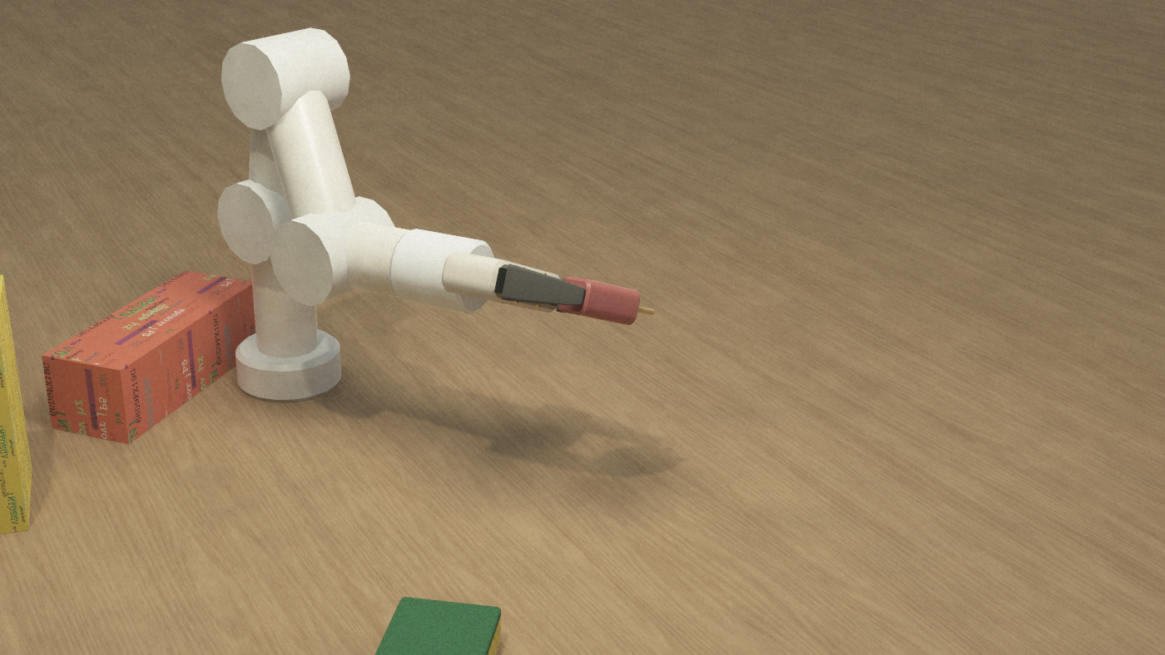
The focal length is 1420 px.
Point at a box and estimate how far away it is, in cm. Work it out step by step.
Location: (148, 357)
Edge pixels: (123, 307), (181, 404)
Apparent size = sqrt((181 - 123)^2 + (404 - 307)^2) = 113 px
Real size ≈ 10.1 cm
Depth = focal length * real size / apparent size = 1420 * 10.1 / 113 = 126.9 cm
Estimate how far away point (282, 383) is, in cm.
121.4
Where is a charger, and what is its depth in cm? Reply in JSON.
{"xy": [607, 302], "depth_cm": 99.8}
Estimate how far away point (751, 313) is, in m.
1.43
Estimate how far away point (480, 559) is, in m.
1.01
